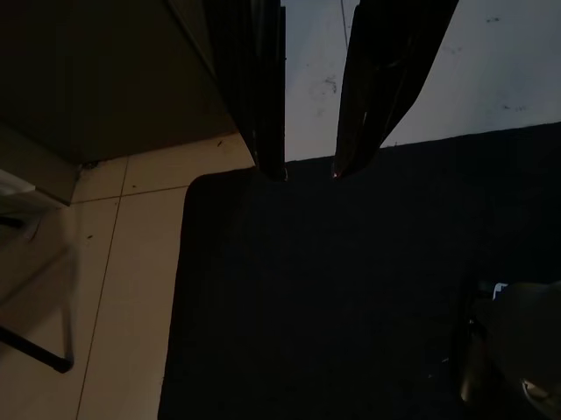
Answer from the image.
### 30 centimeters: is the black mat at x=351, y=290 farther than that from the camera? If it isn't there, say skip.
yes

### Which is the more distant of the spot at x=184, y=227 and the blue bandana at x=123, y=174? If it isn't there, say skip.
skip

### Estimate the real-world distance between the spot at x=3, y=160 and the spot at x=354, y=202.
about 81 centimeters

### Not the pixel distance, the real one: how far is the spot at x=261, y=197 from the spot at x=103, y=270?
about 42 centimeters

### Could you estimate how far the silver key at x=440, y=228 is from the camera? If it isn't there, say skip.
skip

